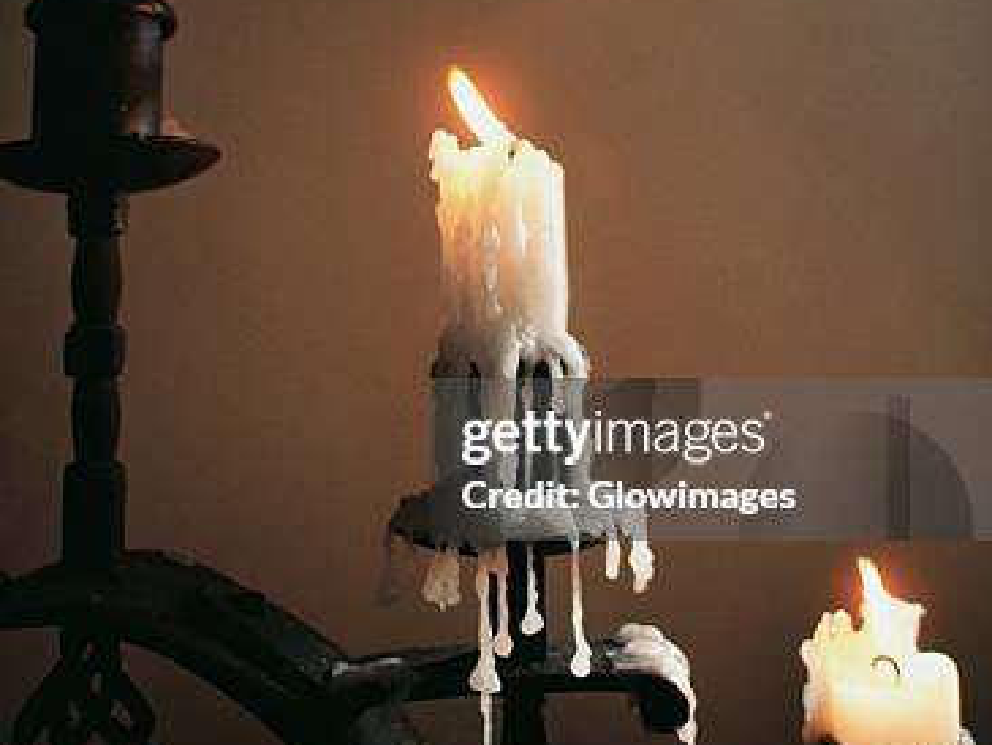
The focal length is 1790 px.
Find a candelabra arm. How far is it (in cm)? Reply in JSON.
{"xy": [515, 678], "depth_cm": 30.9}
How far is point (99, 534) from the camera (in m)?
0.334
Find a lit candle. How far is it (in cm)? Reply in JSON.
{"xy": [501, 248], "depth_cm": 31.3}
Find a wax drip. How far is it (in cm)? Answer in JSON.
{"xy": [485, 632], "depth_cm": 30.4}
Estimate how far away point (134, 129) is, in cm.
34.0
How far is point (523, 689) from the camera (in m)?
0.310
